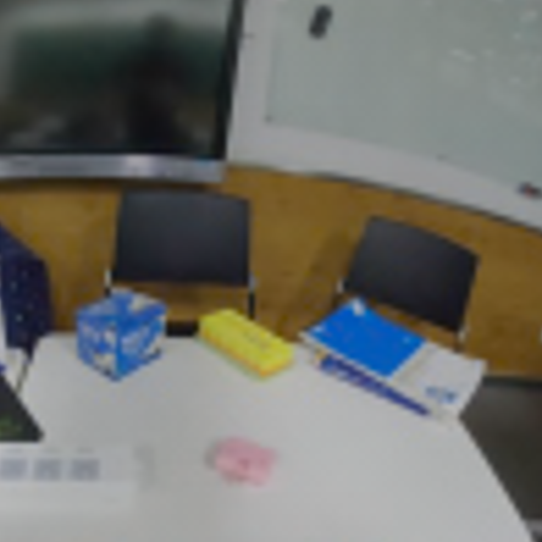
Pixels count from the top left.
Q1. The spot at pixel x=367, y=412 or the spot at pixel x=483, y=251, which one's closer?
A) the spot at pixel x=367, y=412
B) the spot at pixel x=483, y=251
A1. A)

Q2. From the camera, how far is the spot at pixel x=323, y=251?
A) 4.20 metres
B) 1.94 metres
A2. B)

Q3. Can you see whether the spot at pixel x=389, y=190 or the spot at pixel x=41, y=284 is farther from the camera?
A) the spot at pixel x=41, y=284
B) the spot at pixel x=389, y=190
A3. B)

